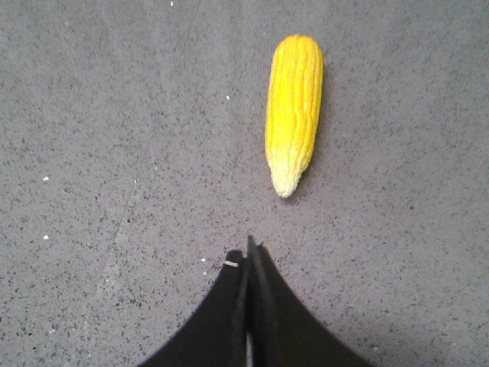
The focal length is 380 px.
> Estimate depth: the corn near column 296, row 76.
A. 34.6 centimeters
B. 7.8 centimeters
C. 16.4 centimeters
A
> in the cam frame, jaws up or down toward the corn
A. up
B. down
A
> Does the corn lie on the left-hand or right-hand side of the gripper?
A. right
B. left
A
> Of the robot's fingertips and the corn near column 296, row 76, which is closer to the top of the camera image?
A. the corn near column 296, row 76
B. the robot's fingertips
A
